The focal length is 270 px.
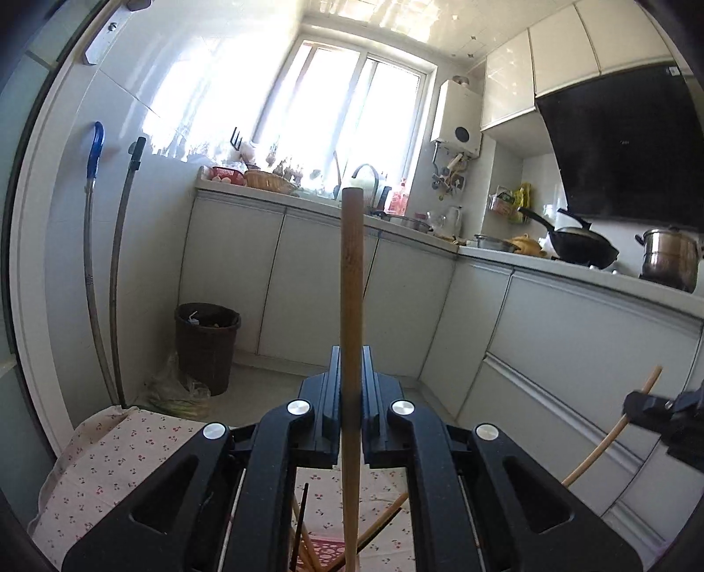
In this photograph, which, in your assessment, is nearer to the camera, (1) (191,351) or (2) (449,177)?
(1) (191,351)

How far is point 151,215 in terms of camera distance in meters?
0.65

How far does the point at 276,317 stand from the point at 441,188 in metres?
1.34

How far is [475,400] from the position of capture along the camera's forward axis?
88.8cm

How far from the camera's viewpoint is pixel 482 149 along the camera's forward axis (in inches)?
59.39

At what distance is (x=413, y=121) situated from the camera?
1697 mm

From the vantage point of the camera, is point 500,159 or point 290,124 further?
point 290,124

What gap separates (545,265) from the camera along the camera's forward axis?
68.5 cm

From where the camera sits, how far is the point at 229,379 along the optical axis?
3.318ft

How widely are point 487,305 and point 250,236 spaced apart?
38.29 inches

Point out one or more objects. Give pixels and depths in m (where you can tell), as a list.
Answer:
- pink holder (325,555)
- white cabinets (317,281): 1.118 m
- bamboo chopstick (352,281)
- brown trash bin (206,339): 0.792 m
- wok (580,251): 0.740 m
- steel pot (669,260)

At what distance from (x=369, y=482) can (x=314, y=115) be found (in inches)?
76.43

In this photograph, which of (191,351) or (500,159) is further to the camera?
(500,159)

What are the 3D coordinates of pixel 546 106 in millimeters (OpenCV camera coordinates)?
(933, -866, 823)

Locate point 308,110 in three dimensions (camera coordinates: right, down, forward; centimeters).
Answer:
(-29.8, -120.8, 155.8)

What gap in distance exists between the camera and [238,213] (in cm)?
99.7

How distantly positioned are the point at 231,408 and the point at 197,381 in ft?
0.52

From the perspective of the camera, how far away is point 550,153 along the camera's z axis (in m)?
1.19
